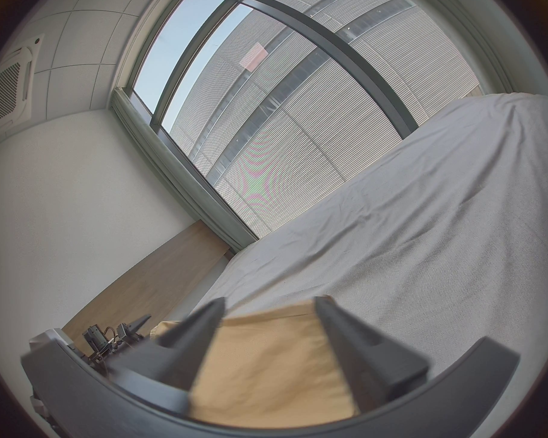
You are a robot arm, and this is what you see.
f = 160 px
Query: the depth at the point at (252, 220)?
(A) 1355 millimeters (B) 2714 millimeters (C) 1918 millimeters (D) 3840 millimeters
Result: A
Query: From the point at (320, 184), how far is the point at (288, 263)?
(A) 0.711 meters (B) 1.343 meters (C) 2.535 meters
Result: A
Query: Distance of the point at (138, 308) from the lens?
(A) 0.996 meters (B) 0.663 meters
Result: B
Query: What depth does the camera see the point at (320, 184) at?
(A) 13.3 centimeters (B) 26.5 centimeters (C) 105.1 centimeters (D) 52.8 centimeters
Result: C
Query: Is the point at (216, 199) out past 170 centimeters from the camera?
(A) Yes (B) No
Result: B
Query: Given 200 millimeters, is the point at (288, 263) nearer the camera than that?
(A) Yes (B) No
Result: B
